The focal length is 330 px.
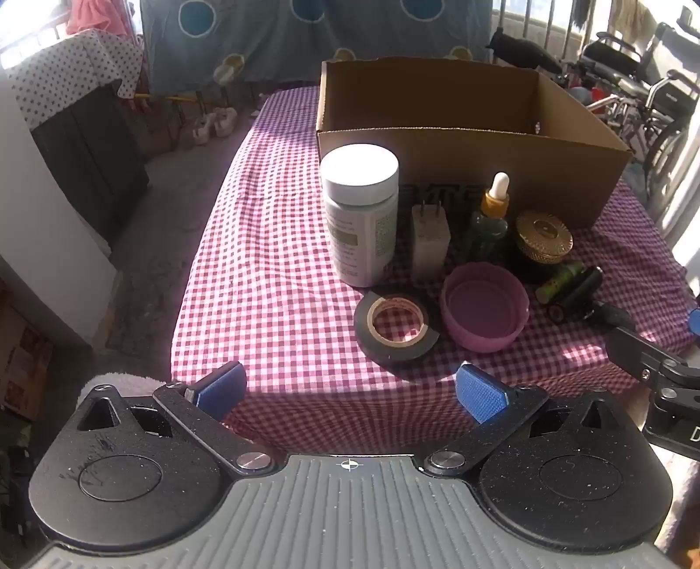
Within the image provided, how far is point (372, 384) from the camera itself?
0.22 meters

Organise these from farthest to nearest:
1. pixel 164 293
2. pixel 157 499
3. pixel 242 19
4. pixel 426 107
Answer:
pixel 242 19, pixel 164 293, pixel 426 107, pixel 157 499

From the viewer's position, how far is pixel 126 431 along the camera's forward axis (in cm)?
6.1

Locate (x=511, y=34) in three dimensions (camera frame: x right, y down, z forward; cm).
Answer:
(79.9, -128.0, 113.7)

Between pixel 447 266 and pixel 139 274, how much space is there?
38.08 inches

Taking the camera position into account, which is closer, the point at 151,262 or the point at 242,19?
the point at 151,262

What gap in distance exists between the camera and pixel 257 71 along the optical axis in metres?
1.28

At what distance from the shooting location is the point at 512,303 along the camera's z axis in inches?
9.36

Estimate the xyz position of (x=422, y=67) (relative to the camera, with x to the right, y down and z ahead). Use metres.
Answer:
(0.086, -0.275, 0.337)

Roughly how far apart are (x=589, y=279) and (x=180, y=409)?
30.0 cm

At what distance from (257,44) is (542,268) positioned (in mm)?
1562

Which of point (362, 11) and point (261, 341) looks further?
point (362, 11)

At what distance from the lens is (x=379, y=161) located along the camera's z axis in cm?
19.6

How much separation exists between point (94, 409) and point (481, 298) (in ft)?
0.82

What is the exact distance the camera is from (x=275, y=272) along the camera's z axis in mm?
273

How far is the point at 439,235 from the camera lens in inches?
9.22

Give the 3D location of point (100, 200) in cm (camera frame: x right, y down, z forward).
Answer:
(-84.9, -29.5, 83.5)

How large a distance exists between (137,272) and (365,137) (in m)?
0.96

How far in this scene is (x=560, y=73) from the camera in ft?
2.91

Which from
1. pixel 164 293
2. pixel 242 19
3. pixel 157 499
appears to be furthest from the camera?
pixel 242 19

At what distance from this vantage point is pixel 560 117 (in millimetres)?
308

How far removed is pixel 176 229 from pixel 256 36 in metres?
0.98

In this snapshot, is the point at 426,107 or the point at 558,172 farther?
the point at 426,107
